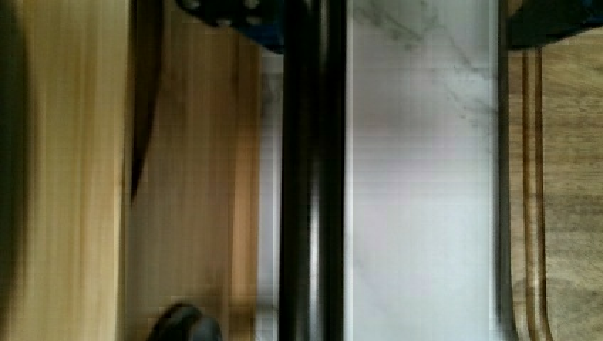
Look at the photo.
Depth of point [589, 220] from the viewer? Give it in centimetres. about 19.3 centimetres
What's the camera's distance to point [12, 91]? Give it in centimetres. about 10.9 centimetres
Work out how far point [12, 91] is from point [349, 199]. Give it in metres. about 0.155 metres
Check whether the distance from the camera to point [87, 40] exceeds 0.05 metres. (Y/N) Y
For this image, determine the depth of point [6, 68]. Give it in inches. about 4.3 inches
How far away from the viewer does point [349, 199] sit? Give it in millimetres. about 226 millimetres
